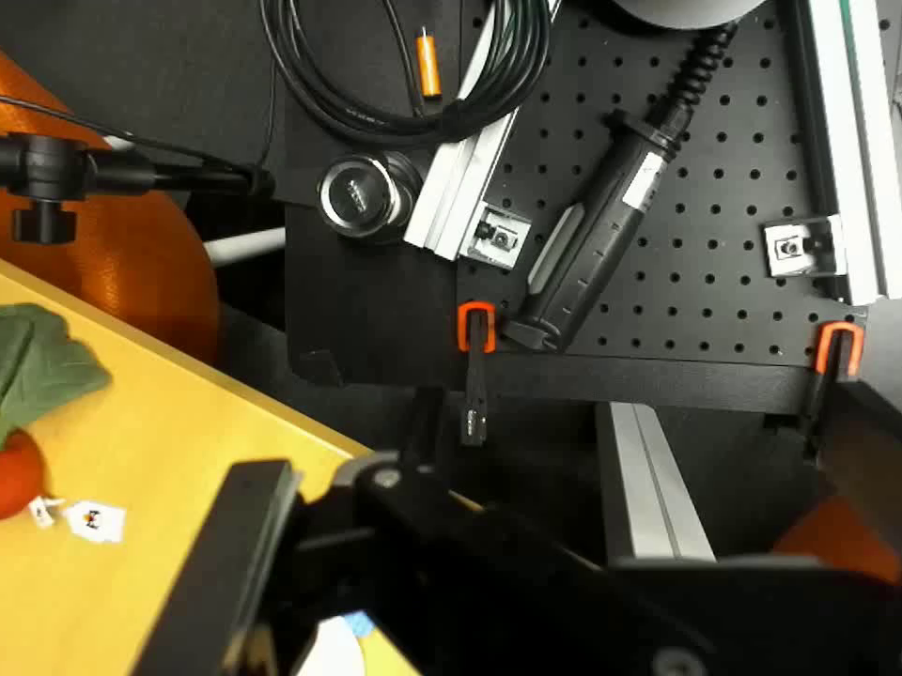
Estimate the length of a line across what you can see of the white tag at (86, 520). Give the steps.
True size ≈ 5.3 cm
Edges: (66, 518), (123, 525)
Size in pixels = sqrt((123 - 66)^2 + (525 - 518)^2) = 57 px
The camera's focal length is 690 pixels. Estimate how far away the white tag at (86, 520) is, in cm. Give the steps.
Distance = focal length * true size / size in pixels = 690 * 5.3 / 57 = 64.2 cm
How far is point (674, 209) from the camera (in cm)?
54.9
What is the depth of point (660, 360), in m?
0.569
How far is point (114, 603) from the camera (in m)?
0.628
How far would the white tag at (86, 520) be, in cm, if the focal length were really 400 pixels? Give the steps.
Distance = focal length * true size / size in pixels = 400 * 5.3 / 57 = 37.2 cm
